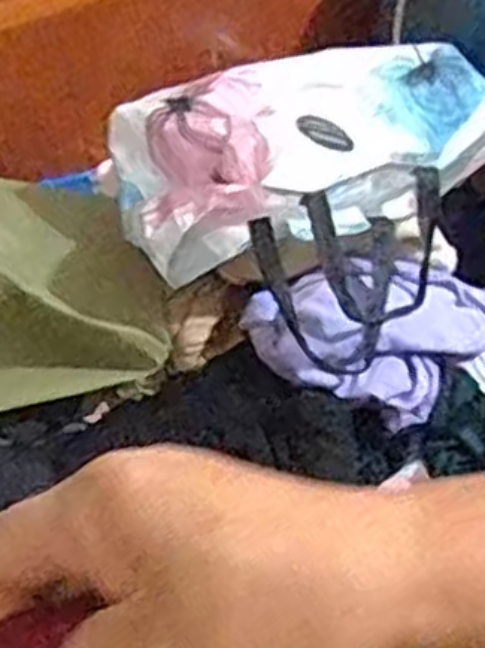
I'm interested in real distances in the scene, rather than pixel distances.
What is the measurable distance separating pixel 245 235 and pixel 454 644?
76.1 cm

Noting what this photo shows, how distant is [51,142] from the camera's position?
1.336 metres

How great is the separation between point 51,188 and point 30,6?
222 mm

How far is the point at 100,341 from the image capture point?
1.126 metres

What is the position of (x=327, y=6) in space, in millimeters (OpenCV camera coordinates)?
(115, -426, 1384)

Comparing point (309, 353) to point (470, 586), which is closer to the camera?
point (470, 586)

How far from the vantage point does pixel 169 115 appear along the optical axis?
1090mm

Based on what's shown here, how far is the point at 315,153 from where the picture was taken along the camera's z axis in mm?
1065

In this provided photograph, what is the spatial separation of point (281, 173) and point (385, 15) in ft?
1.413

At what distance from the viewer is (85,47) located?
4.322 ft

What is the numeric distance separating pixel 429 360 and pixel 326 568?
2.554ft

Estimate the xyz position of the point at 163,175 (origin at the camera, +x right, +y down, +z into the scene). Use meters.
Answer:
(-0.087, -0.162, 1.114)

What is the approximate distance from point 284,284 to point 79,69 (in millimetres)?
514

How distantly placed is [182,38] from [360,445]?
66.0cm

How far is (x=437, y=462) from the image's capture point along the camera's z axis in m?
0.972

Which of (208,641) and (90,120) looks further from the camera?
(90,120)

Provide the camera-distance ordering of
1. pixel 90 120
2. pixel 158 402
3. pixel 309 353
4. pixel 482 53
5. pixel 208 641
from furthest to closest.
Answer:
1. pixel 90 120
2. pixel 482 53
3. pixel 158 402
4. pixel 309 353
5. pixel 208 641

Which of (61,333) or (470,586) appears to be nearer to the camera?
(470,586)

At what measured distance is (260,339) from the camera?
1025 millimetres

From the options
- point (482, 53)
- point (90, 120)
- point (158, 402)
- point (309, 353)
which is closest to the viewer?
point (309, 353)

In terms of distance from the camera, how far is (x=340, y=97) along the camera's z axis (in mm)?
1150

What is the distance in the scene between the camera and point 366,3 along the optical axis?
138.4cm

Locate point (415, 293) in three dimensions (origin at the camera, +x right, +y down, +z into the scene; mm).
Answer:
(171, -29, 993)
